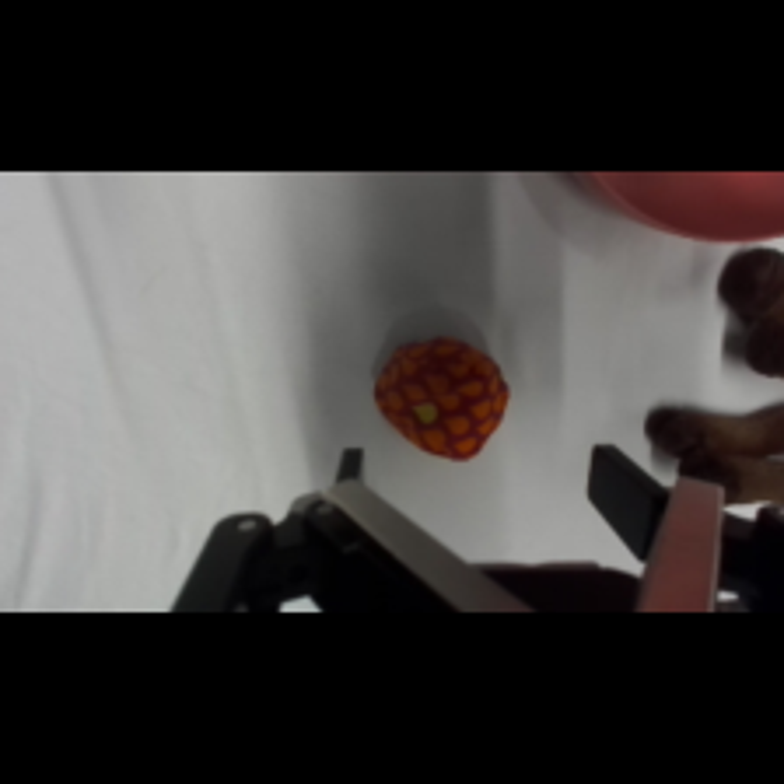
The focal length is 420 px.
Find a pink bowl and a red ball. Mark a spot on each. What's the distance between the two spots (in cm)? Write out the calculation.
Pink bowl: at (691, 197), depth ≈ 21.7 cm
Red ball: at (442, 397), depth ≈ 21.7 cm
Gap across the image ≈ 16.3 cm
Depth gap = 21.7 - 21.7 = 0.0 cm
Total distance = √(gap across the image² + depth gap²) = √(16.3² + 0.0²) = 16.3 cm
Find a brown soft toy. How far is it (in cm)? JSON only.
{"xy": [754, 299], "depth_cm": 23.1}
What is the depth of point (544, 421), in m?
0.267
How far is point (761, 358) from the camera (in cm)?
23.2
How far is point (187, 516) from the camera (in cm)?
28.1
